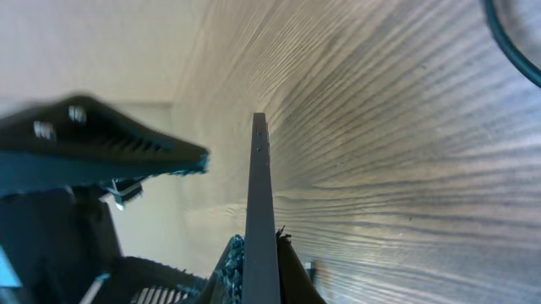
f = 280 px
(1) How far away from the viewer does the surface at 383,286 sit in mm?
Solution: 213
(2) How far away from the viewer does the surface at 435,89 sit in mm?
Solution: 166
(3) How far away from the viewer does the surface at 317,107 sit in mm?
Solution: 265
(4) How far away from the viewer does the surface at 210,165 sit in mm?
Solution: 590
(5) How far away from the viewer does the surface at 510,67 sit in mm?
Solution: 134
